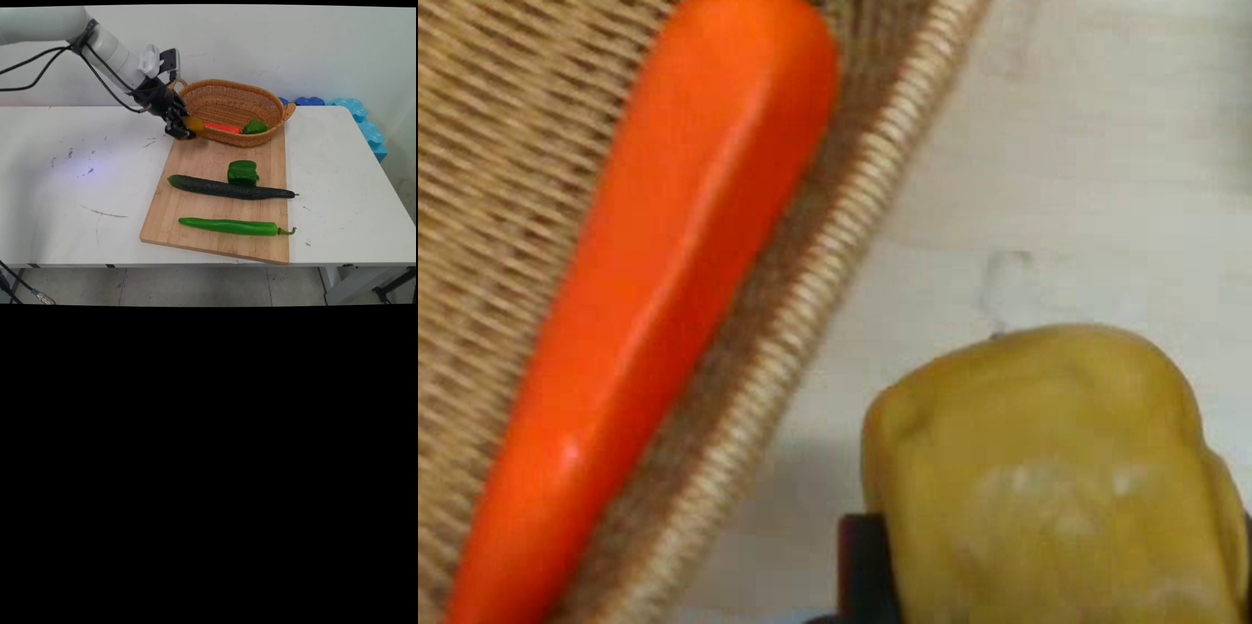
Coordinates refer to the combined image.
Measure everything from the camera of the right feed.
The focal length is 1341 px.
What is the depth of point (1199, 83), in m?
0.33
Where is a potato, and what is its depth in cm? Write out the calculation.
Position in the image: (1072, 554)
Edges: (895, 580), (1248, 544)
Span in pixels = √((1248 − 895)² + (580 − 544)²) = 355 px
Physical span ≈ 4.5 cm
Distance = focal length × physical span ÷ span in pixels = 1341 × 4.5 ÷ 355 = 17.0 cm
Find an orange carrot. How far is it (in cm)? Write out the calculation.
Position in the image: (637, 318)
Edges: (548, 315), (693, 372)
Span in pixels = √((693 − 548)² + (372 − 315)²) = 156 px
Physical span ≈ 3.4 cm
Distance = focal length × physical span ÷ span in pixels = 1341 × 3.4 ÷ 156 = 29.2 cm
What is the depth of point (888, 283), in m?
0.32
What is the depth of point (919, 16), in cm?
27.7
